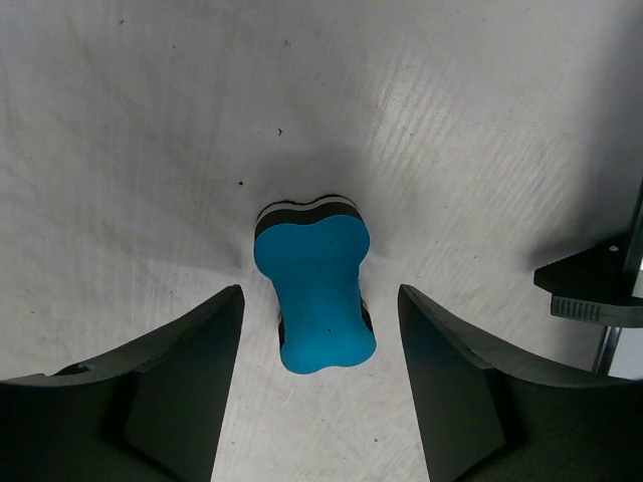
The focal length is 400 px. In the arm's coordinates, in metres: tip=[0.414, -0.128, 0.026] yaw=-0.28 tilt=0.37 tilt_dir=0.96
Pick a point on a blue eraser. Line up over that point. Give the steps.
Blue eraser: at (311, 246)
Where the gripper would land: (319, 292)
Error right in the image ≈ -0.003 m
Error up in the image ≈ 0.023 m
Image right, in the arm's axes = (cos(yaw), sin(yaw)) = (cos(-0.28), sin(-0.28)) = (0.961, -0.276)
Image up, in the arm's axes = (-sin(yaw), cos(yaw)) = (0.276, 0.961)
Move = error right · image right + error up · image up = -0.003 · (0.961, -0.276) + 0.023 · (0.276, 0.961) = (0.003, 0.023) m
New position = tip + move = (0.414, -0.128) + (0.003, 0.023) = (0.417, -0.105) m
Distance to move = √(0.003² + 0.023²) = 0.023 m
Lined up already (within 0.02 m)? 0.023 ≥ 0.02, so no
